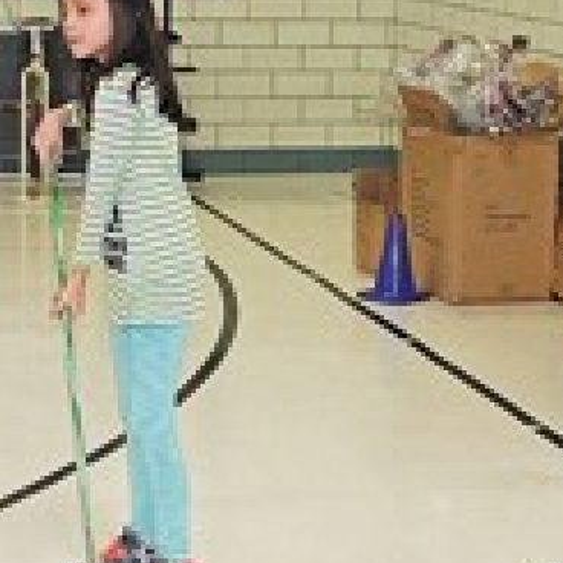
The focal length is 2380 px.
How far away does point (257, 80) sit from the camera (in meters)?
13.3

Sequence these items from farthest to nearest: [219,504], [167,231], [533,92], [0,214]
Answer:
[0,214] > [533,92] > [219,504] > [167,231]

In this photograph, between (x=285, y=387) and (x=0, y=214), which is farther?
(x=0, y=214)

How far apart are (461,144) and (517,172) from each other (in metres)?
0.26

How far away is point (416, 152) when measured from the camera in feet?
31.4

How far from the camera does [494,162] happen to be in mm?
9207

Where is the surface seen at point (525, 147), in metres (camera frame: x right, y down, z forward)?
(0.95, -0.52, 9.27)

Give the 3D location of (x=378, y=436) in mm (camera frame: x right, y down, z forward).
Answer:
(293, 468, 7177)

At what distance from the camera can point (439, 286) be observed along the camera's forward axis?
949cm

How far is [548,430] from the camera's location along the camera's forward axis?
24.0ft

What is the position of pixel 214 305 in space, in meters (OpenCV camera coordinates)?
(-0.26, 0.09, 9.33)

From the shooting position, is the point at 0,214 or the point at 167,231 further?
the point at 0,214

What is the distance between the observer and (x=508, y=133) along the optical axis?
9290 millimetres

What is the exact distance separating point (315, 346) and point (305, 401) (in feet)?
2.99

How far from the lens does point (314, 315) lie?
9.14 meters

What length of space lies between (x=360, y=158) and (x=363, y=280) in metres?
3.59

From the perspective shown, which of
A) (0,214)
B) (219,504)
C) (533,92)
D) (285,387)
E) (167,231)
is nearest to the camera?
(167,231)

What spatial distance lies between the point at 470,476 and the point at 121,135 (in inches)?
79.8

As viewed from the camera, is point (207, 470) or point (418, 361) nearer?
point (207, 470)

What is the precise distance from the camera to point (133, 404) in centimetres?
528

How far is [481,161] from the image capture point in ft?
30.1

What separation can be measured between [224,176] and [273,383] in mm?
5470

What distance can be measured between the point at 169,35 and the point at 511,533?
6.49 meters
